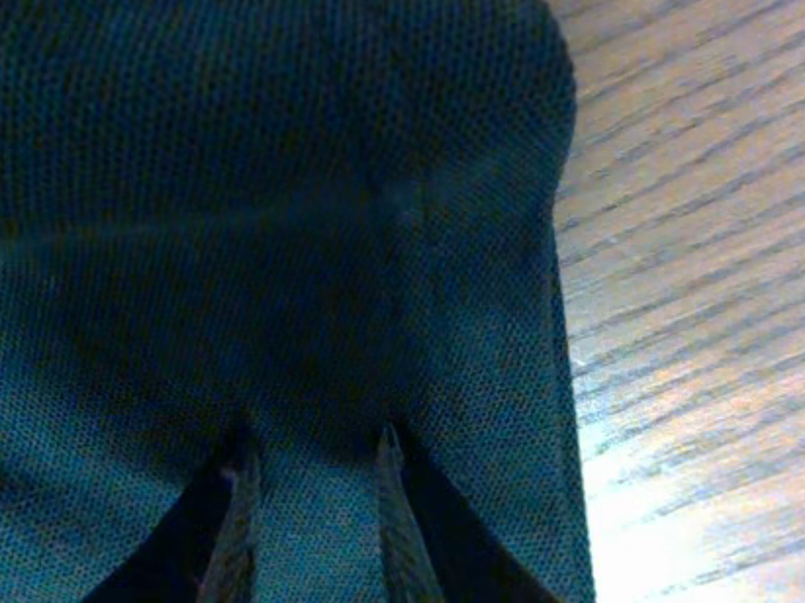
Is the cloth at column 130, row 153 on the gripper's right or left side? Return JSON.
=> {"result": "left"}
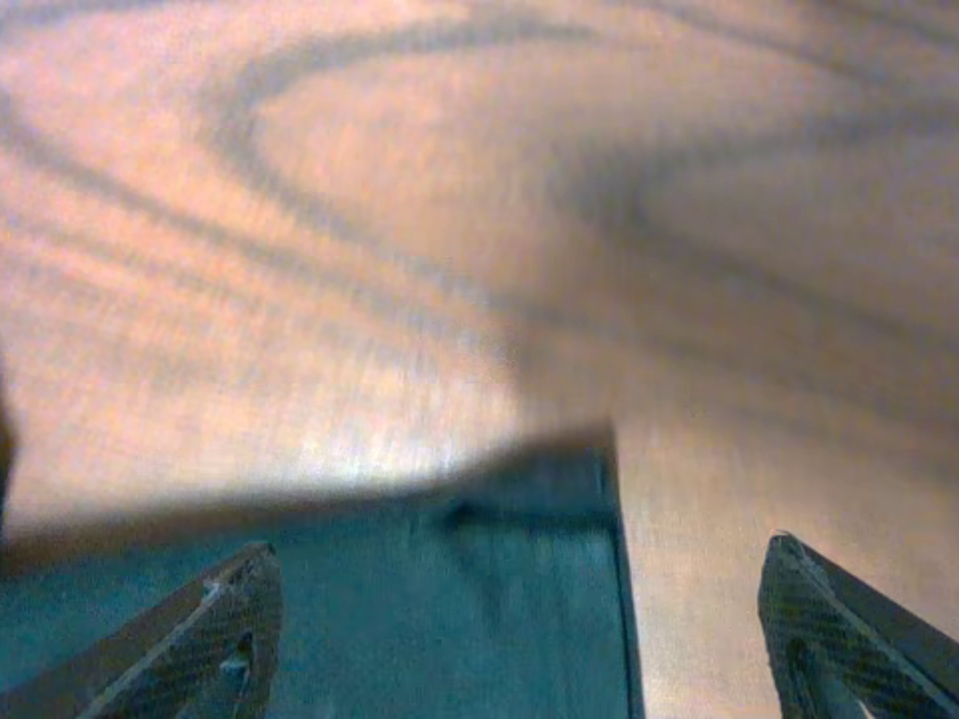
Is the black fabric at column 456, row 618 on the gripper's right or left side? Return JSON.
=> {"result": "left"}
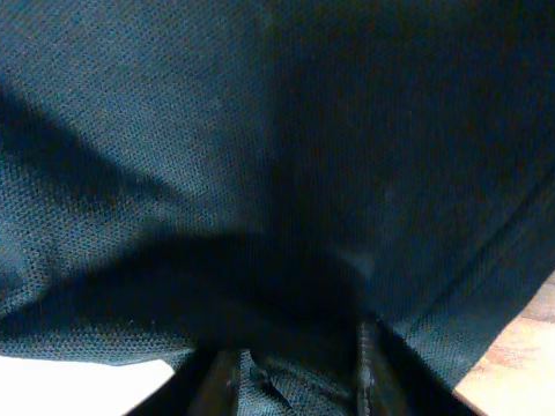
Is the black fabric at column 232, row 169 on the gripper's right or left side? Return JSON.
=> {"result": "left"}
